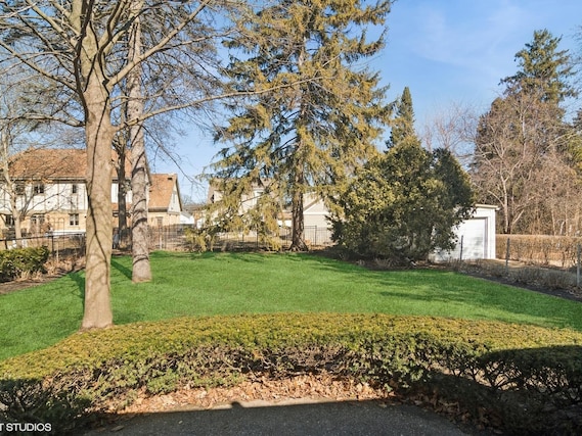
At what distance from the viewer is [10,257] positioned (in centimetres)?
1138

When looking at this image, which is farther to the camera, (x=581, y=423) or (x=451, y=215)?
(x=451, y=215)

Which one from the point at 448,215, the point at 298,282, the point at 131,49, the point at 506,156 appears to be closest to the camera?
the point at 131,49

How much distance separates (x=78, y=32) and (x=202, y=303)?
5.36 metres

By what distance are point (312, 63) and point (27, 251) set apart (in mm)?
13026

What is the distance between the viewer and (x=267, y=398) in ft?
11.6

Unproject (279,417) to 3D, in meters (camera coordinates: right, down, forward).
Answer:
(-0.10, 1.80, 3.20)

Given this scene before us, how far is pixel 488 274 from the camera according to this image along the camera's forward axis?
12.9 metres

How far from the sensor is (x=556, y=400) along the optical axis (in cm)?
265

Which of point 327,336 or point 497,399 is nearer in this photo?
point 497,399

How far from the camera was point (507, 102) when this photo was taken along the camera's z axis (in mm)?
25632

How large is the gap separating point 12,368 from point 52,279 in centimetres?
1045

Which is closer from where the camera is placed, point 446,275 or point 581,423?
point 581,423

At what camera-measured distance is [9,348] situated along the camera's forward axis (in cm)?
528

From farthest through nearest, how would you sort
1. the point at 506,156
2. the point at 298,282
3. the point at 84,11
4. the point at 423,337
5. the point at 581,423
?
the point at 506,156, the point at 298,282, the point at 84,11, the point at 423,337, the point at 581,423

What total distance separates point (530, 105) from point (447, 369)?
27643 mm

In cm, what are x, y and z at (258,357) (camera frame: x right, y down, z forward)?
(-32, 138, 349)

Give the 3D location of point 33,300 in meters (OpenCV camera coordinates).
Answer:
(-5.84, 1.88, 8.09)

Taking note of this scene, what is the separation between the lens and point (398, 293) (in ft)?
29.1

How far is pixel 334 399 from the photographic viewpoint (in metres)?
3.52

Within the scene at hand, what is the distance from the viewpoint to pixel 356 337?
3.49 metres

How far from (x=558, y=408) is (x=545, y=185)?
24.1m

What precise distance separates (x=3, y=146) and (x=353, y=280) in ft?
51.6
